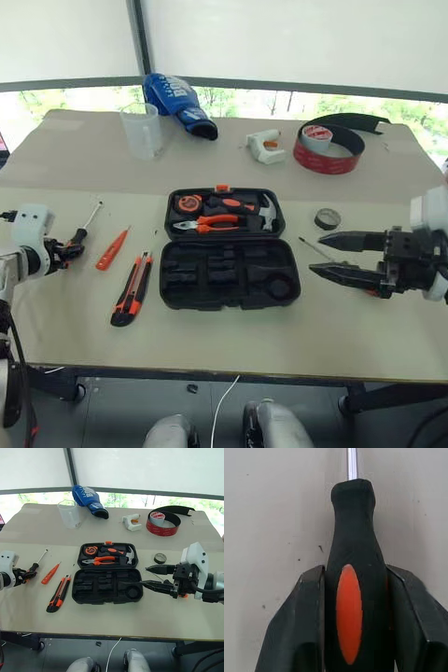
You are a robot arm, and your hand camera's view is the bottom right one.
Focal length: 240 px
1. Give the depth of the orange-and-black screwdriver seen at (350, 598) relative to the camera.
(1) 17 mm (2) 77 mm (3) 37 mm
(2)
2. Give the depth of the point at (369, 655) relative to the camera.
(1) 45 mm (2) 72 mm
(2)
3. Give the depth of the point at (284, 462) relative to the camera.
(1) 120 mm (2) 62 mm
(1)
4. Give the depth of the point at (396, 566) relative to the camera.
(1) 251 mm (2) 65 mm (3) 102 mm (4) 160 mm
(3)
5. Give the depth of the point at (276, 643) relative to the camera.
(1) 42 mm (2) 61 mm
(2)
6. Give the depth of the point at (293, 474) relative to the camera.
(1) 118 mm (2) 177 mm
(1)
